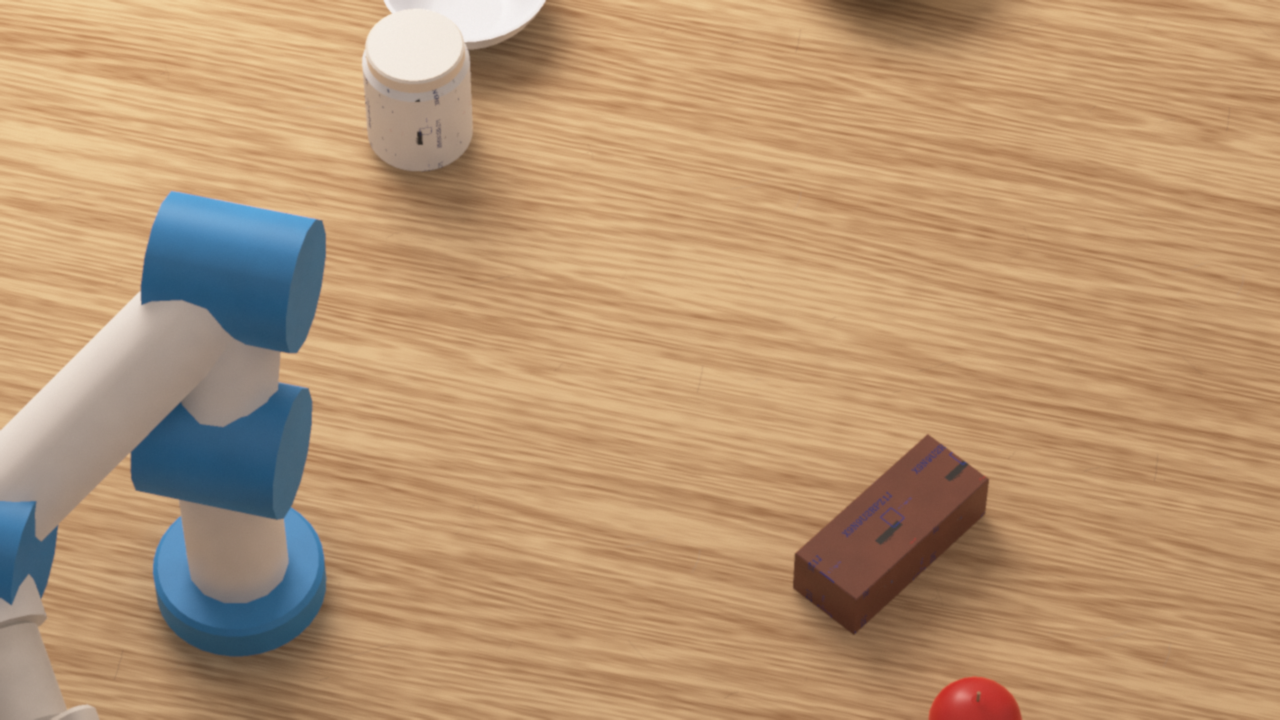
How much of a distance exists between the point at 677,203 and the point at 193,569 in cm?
53.8

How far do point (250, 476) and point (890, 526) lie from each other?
49.8cm

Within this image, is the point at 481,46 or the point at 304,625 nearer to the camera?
the point at 304,625

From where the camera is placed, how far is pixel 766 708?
124.09 inches

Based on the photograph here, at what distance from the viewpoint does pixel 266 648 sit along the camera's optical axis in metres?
3.173

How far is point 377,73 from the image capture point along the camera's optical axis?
11.088ft

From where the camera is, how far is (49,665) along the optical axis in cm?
297.2

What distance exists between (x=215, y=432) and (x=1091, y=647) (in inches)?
26.78

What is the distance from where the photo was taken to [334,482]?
327.4cm

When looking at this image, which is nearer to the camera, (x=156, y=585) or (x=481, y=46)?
(x=156, y=585)

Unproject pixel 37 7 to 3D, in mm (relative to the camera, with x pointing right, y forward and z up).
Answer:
(-504, 3565, 295)

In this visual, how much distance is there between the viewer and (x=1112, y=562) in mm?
3231

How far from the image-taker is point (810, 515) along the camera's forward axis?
3256 millimetres

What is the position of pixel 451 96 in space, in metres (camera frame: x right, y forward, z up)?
(-0.150, 3.395, 0.210)

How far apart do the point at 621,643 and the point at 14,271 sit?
60.0cm

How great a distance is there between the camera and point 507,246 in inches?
134.37

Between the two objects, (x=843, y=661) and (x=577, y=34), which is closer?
(x=843, y=661)

